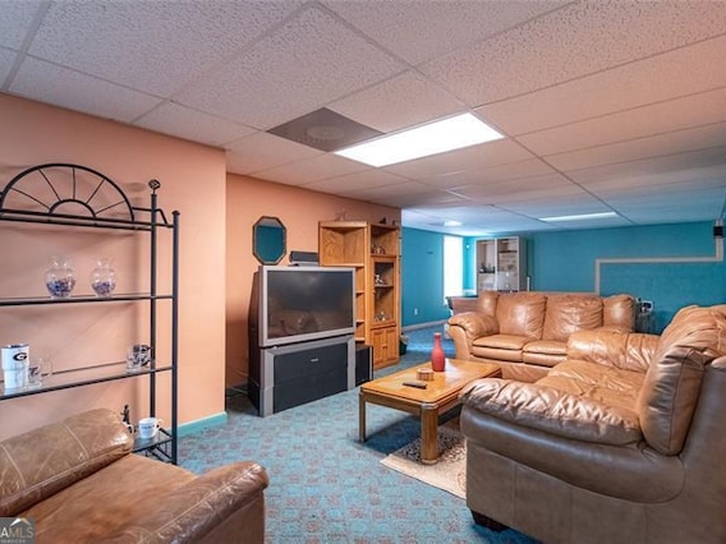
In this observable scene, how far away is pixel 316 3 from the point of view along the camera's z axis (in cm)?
140

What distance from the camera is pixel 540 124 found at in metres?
2.51

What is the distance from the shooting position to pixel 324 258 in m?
4.67

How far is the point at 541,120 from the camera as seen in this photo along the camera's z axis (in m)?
2.45

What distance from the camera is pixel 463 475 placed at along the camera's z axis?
2246mm

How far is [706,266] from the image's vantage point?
7143 millimetres

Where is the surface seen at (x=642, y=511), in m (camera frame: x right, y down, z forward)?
(0.99, 0.85, 1.37)

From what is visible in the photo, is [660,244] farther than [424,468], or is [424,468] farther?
[660,244]

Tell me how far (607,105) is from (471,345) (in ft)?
8.90

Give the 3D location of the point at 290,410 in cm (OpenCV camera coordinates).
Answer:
(-63, 121, 337)

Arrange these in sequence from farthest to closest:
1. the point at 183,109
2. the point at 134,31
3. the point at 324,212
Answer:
the point at 324,212 > the point at 183,109 > the point at 134,31

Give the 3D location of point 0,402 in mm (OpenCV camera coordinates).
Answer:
(-1961, 710, 2103)

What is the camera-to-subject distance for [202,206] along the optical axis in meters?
2.96

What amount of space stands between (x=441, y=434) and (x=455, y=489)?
72cm

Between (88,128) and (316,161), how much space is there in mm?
1627

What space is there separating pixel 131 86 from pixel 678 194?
5.77m

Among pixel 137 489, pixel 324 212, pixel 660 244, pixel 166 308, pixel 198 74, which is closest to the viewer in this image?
pixel 137 489

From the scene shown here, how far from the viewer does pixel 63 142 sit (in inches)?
91.0

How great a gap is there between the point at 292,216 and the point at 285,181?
395 mm

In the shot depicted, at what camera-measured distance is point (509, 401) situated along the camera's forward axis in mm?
1664

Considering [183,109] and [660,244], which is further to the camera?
[660,244]

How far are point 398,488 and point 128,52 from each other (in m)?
2.53

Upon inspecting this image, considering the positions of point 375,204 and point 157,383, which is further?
point 375,204
